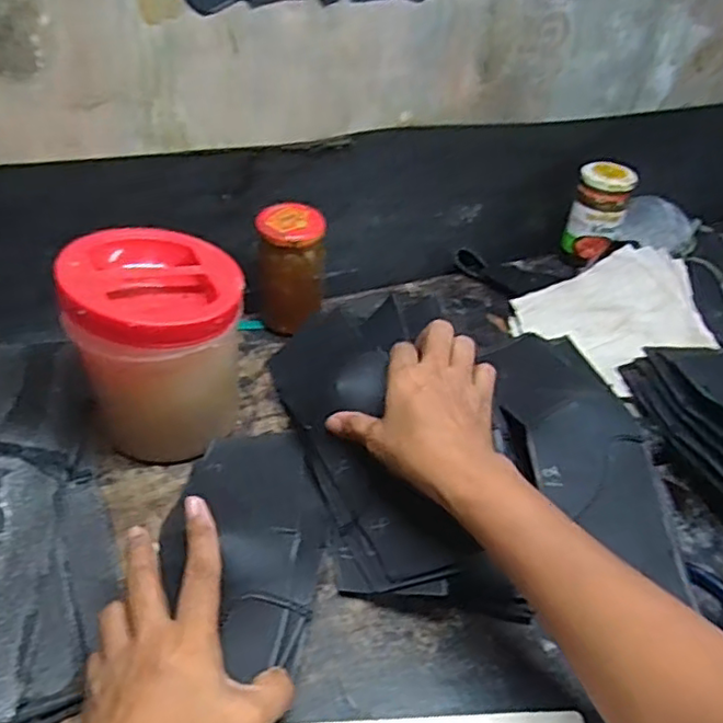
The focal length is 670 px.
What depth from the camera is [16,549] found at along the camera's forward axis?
432 millimetres

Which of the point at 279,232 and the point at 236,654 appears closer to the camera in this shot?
the point at 236,654

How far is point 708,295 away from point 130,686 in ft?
2.116

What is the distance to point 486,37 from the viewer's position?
0.672 metres

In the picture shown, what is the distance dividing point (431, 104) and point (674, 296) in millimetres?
313

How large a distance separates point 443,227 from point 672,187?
1.029 feet

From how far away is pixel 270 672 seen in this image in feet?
1.167

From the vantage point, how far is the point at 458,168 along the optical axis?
2.456 ft

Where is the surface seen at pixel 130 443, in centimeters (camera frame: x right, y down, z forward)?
(-17.5, 6.3, 51.2)

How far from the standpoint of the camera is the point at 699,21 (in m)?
0.742

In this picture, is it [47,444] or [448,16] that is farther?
[448,16]

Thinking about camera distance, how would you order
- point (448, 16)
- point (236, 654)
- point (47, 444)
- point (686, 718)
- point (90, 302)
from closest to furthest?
1. point (686, 718)
2. point (236, 654)
3. point (90, 302)
4. point (47, 444)
5. point (448, 16)

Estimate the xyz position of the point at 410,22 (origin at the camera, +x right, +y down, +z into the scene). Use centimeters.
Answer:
(4.5, -30.5, 63.0)

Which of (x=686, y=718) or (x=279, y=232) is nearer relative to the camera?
(x=686, y=718)

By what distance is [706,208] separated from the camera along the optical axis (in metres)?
0.871

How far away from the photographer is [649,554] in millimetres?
442

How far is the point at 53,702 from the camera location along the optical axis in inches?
14.49

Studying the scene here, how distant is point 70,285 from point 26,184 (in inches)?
7.28

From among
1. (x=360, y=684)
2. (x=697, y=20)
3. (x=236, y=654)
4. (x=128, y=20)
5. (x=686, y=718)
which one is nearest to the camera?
(x=686, y=718)

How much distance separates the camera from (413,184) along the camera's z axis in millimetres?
732

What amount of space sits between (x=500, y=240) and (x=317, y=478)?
432 mm

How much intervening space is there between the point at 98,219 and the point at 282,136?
18.2 centimetres

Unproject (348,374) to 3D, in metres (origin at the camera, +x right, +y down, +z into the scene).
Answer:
(-0.009, 0.010, 0.508)
